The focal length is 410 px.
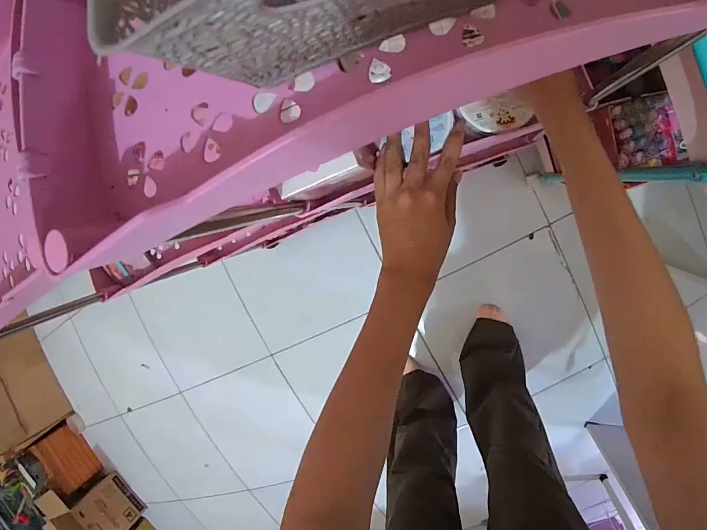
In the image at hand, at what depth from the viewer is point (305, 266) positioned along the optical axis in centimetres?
135.7

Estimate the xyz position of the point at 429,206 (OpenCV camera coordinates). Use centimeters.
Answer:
(6.1, -4.7, 32.6)

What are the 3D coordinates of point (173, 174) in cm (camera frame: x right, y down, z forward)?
(-7.3, -3.3, 15.2)

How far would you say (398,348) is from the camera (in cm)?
31.4

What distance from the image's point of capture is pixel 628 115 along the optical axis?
45.2cm

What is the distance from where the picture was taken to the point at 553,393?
2.750 feet

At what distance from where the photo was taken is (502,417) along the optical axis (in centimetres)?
67.0

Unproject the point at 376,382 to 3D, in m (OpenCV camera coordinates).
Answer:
(0.015, 0.088, 0.304)

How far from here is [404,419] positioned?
2.953 feet

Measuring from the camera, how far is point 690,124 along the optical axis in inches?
9.71

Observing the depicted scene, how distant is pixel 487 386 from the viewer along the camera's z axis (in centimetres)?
80.8

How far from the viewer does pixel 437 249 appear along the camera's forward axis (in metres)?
0.326
